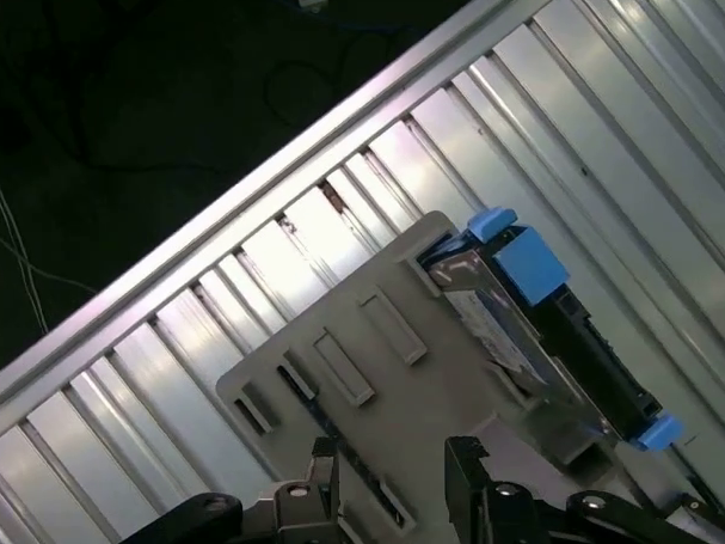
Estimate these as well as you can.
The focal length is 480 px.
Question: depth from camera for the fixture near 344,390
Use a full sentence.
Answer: The camera is separated from the fixture near 344,390 by 0.325 meters.

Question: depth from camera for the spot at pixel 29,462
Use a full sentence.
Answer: The camera is separated from the spot at pixel 29,462 by 0.339 meters.

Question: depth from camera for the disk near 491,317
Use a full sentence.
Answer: The camera is separated from the disk near 491,317 by 0.240 meters.

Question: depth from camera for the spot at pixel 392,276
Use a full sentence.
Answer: The camera is separated from the spot at pixel 392,276 by 0.339 meters.

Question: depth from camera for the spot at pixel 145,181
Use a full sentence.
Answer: The camera is separated from the spot at pixel 145,181 by 1.186 meters.

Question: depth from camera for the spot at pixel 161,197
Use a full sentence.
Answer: The camera is separated from the spot at pixel 161,197 by 1.187 meters.

